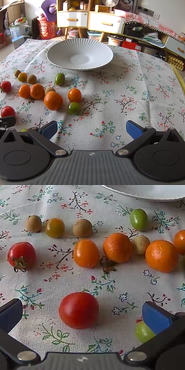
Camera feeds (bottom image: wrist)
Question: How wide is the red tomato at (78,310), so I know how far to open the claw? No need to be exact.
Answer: about 4 centimeters

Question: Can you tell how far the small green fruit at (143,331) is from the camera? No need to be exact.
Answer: about 16 centimeters

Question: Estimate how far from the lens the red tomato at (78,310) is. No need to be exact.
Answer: about 17 centimeters

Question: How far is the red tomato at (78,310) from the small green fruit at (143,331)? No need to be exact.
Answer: about 7 centimeters

